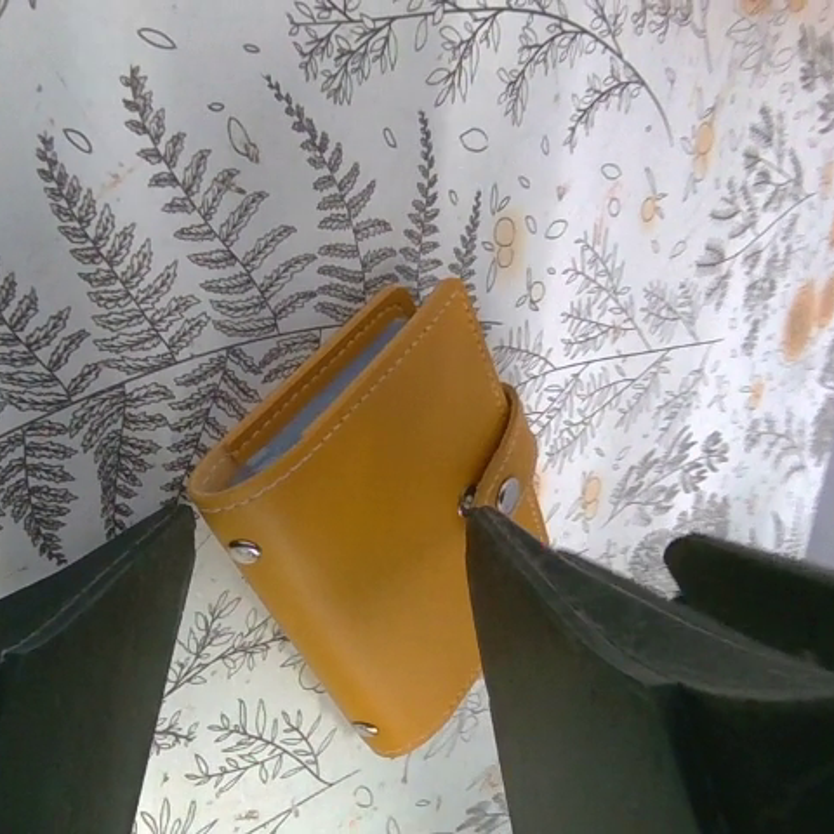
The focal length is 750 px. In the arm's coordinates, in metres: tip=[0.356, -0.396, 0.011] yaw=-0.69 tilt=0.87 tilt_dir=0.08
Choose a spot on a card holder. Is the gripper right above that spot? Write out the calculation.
Card holder: pixel (384, 443)
Spot straight below the gripper: (316, 514)
Error right in the image ≈ 0.020 m
Error up in the image ≈ 0.011 m
Image right, in the arm's axes = (cos(yaw), sin(yaw)) = (cos(-0.69), sin(-0.69)) = (0.771, -0.637)
Image up, in the arm's axes = (-sin(yaw), cos(yaw)) = (0.637, 0.771)
Move = error right × image right + error up × image up = 0.020 × (0.771, -0.637) + 0.011 × (0.637, 0.771) = (0.022, -0.004) m
Goal = tip + move = (0.356, -0.396) + (0.022, -0.004) = (0.378, -0.400) m
Distance to move = √(0.022² + (-0.004)²) = 0.022 m
Lined up (within 0.02 m)? 0.022 ≥ 0.02, so no
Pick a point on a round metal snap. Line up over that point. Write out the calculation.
Round metal snap: pixel (242, 548)
Spot straight below the gripper: (316, 514)
Error right in the image ≈ -0.013 m
Error up in the image ≈ -0.006 m
Image right, in the arm's axes = (cos(yaw), sin(yaw)) = (cos(-0.69), sin(-0.69)) = (0.771, -0.637)
Image up, in the arm's axes = (-sin(yaw), cos(yaw)) = (0.637, 0.771)
Move = error right × image right + error up × image up = -0.013 × (0.771, -0.637) + (-0.006) × (0.637, 0.771) = (-0.014, 0.004) m
Goal = tip + move = (0.356, -0.396) + (-0.014, 0.004) = (0.342, -0.392) m
Distance to move = √((-0.014)² + 0.004²) = 0.015 m
Lined up to begin with (within 0.02 m)? 0.015 < 0.02, so yes
